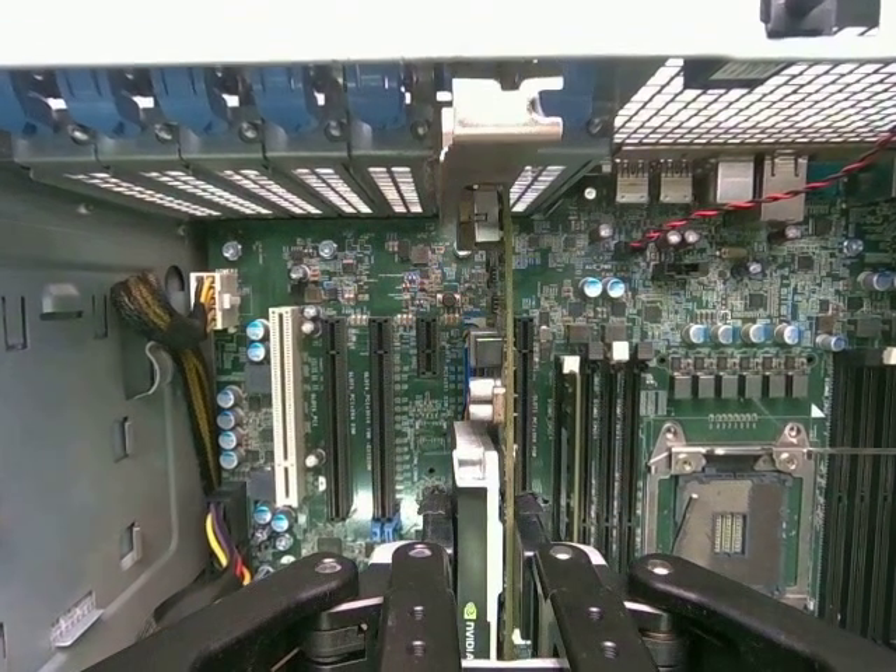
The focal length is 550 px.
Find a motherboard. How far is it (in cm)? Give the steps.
Position in the image: (674, 357)
Opposite edges: (218, 386), (835, 389)
Size in the image = √((835 - 218)² + (389 - 386)²) = 617 px
Real size ≈ 27.5 cm
Depth = focal length · real size / size in the image = 550 · 27.5 / 617 = 24.5 cm
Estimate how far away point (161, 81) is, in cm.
11.5
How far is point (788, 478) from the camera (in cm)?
24.4
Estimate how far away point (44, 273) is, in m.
0.151
